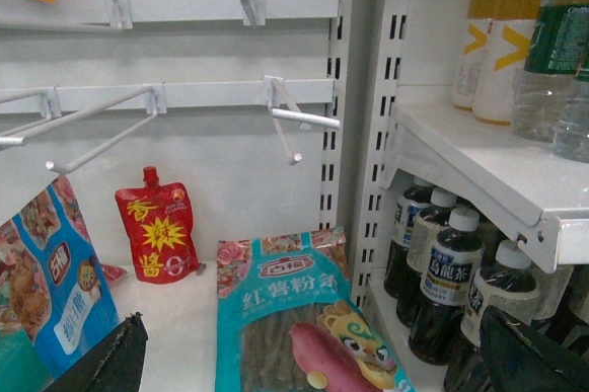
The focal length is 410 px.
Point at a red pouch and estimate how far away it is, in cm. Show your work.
Position in the image: (155, 211)
Endpoints: (127, 233), (191, 216)
Apparent span = √((191 − 127)² + (233 − 216)²) = 66 px
Actual span ≈ 9.3 cm
Depth = focal length × actual span ÷ apparent span = 410 × 9.3 ÷ 66 = 57.8 cm
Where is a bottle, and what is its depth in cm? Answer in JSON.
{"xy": [561, 33], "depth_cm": 34.8}
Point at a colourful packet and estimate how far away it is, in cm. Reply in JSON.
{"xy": [40, 257], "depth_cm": 32.9}
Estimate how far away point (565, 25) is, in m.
0.34
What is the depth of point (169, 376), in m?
0.45
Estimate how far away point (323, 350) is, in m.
0.42
